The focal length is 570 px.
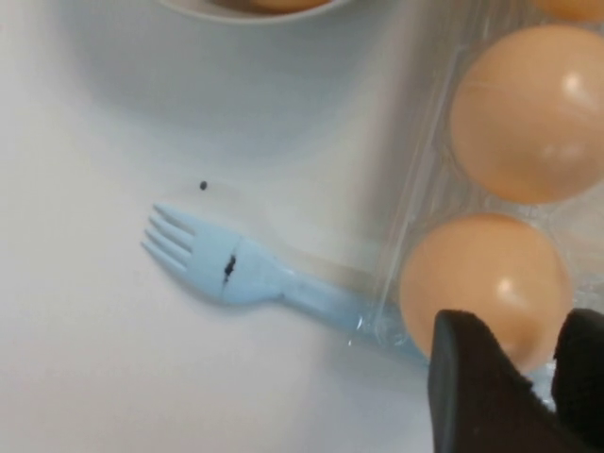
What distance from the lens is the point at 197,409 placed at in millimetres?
234

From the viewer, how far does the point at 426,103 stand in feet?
0.625

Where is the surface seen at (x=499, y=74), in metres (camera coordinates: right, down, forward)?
(0.044, -0.036, 0.131)

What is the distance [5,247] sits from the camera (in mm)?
242

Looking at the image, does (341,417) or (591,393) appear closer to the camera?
(591,393)

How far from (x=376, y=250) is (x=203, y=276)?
2.51 inches

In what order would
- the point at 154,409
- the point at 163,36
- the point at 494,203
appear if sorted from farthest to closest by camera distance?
the point at 154,409 > the point at 163,36 > the point at 494,203

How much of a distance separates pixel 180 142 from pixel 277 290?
66mm

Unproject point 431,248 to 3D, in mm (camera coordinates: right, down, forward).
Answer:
(34, 4, 154)

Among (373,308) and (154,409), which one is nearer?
(373,308)

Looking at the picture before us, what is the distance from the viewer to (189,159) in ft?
0.706

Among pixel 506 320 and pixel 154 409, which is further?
pixel 154 409

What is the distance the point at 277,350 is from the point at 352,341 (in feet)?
0.097

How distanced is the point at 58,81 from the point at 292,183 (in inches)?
3.93

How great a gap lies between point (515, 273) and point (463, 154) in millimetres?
32

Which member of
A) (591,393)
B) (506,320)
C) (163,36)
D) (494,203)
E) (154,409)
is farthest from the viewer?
(154,409)

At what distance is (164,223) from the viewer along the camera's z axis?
220mm

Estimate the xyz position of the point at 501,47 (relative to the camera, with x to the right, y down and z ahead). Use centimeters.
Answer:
(4.6, -4.3, 13.4)

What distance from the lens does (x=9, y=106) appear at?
22.9 cm

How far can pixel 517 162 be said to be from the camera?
13.2 cm

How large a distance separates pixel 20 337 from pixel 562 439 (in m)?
0.238

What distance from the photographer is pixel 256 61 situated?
0.662 feet

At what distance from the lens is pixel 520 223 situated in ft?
0.498
